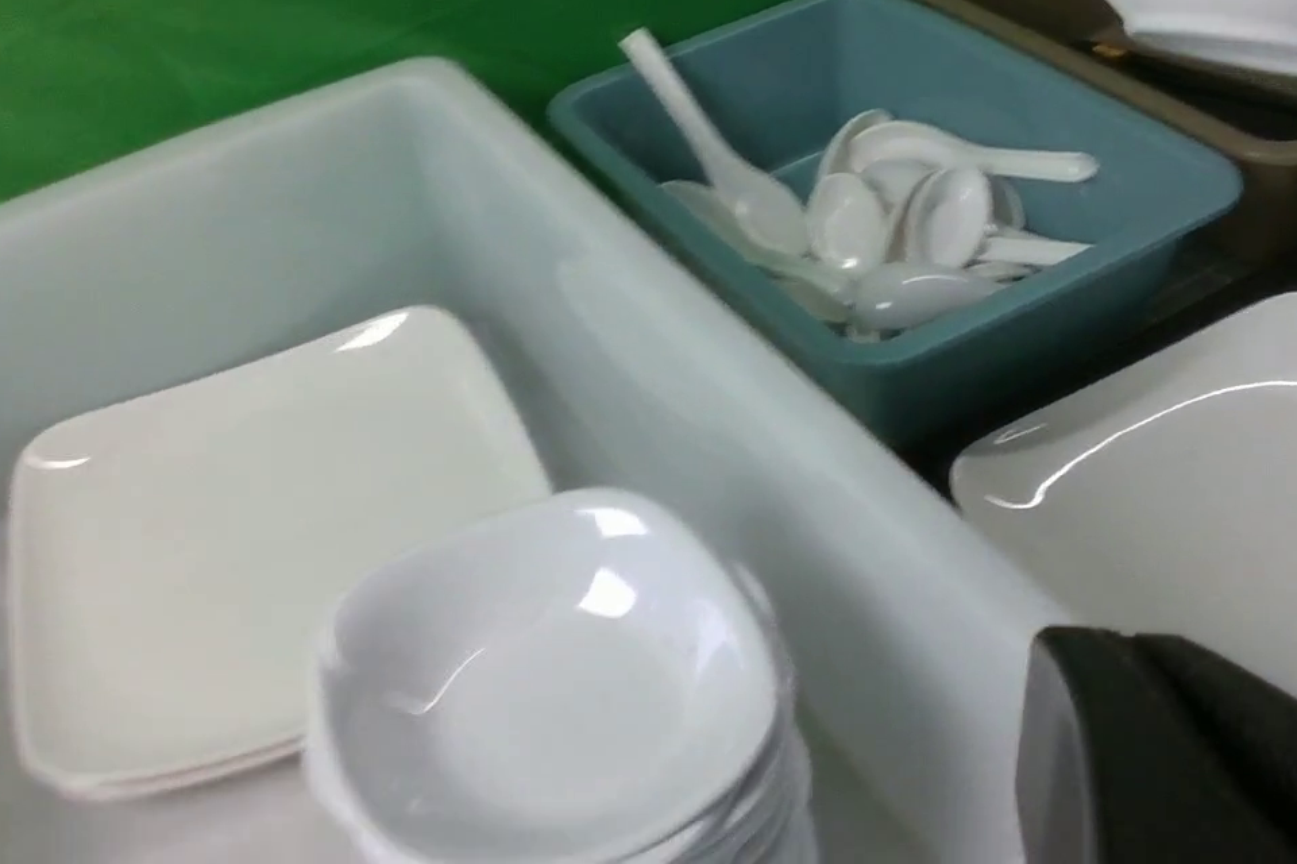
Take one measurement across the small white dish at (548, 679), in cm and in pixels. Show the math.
Real size ≈ 12.9 cm
Opposite edges: (309, 779), (756, 613)
Size in pixels = √((756 - 309)² + (779 - 613)²) = 477 px
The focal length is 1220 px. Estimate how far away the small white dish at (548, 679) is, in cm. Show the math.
Depth = focal length × real size / size in pixels = 1220 × 12.9 / 477 = 33.0 cm
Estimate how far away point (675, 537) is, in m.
0.364
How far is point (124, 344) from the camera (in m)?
0.619
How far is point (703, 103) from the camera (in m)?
0.734
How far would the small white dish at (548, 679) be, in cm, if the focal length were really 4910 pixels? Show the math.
Depth = focal length × real size / size in pixels = 4910 × 12.9 / 477 = 132.8 cm
